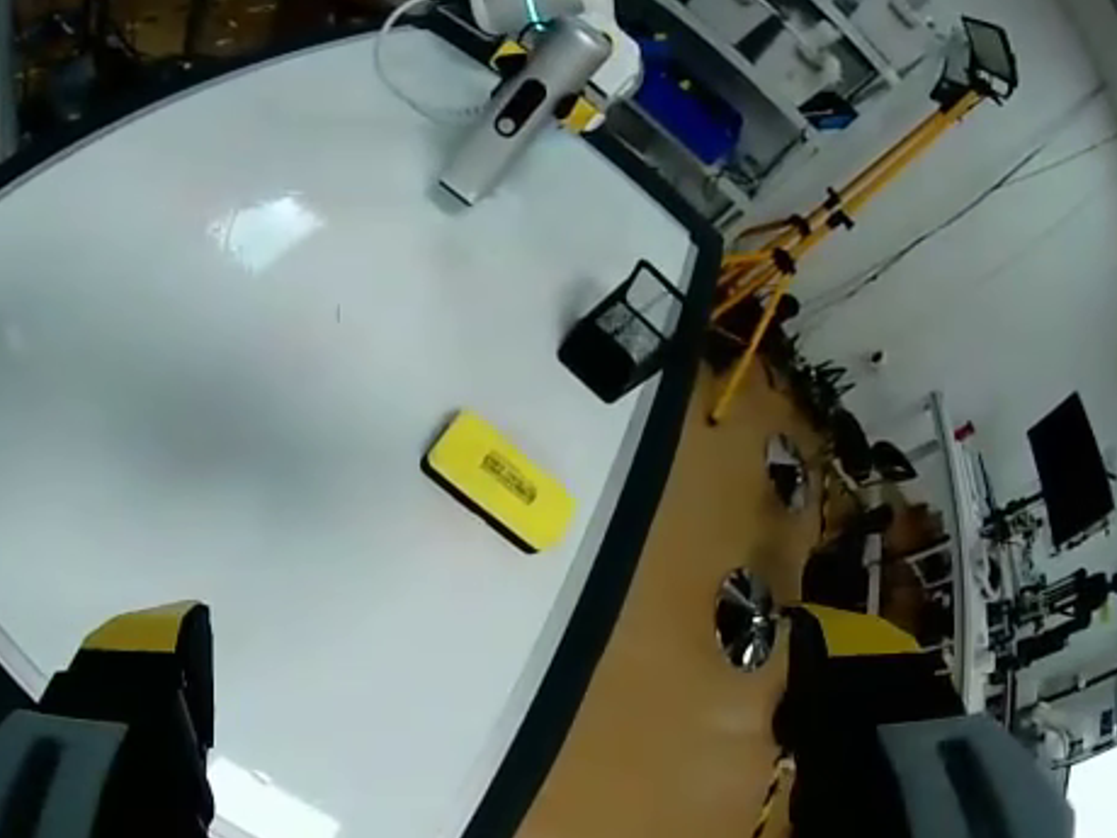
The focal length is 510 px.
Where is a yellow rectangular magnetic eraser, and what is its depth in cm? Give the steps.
Pixel: (469, 460)
Edges: (440, 434), (563, 533)
Apparent size = √((563 − 440)² + (533 − 434)²) = 158 px
Actual size ≈ 11.2 cm
Distance from the camera = focal length × actual size ÷ apparent size = 510 × 11.2 ÷ 158 = 36.2 cm
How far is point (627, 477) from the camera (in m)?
0.445
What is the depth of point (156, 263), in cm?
31.1
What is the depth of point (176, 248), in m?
0.324
